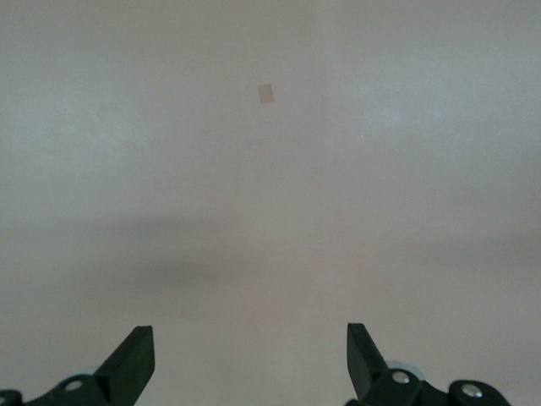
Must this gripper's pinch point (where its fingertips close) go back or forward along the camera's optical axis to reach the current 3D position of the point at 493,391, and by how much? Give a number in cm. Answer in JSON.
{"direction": "back", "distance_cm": 7.0}

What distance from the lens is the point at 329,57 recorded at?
20.95 inches

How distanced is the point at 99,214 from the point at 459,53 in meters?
0.67

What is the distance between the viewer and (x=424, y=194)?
0.57 metres

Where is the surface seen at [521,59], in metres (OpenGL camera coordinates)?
(0.402, 0.238, -0.528)

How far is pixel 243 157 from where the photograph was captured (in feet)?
1.85

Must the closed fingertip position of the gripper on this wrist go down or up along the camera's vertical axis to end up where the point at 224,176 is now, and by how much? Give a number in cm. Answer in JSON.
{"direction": "up", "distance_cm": 11.5}

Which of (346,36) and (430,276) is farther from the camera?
(430,276)

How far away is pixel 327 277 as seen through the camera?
59.7cm

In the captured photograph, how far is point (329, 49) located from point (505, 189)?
38.6cm

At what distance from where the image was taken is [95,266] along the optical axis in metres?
0.60

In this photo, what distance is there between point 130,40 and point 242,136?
0.784 ft

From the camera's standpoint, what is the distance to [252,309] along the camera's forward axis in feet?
2.00

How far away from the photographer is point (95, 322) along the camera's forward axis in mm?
620

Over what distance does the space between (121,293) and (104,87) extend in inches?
14.44

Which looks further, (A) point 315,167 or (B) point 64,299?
(B) point 64,299

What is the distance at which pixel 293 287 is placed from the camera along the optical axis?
60.1 centimetres

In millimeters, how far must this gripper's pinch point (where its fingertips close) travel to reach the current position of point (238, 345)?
505

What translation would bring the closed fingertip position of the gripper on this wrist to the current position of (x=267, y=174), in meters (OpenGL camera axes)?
(0.001, 0.117, -0.403)

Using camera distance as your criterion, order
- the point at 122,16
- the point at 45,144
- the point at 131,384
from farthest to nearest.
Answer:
1. the point at 45,144
2. the point at 122,16
3. the point at 131,384

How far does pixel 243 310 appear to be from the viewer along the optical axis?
2.006 feet

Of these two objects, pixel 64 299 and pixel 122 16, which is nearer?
pixel 122 16

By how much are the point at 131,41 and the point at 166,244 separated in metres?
0.35

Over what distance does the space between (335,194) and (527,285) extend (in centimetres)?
39.4

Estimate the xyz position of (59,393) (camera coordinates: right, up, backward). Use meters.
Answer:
(-0.066, -0.058, -0.100)

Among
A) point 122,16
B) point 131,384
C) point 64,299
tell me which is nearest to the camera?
point 131,384

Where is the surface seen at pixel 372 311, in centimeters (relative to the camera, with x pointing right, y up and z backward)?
(18.5, -19.5, -60.7)
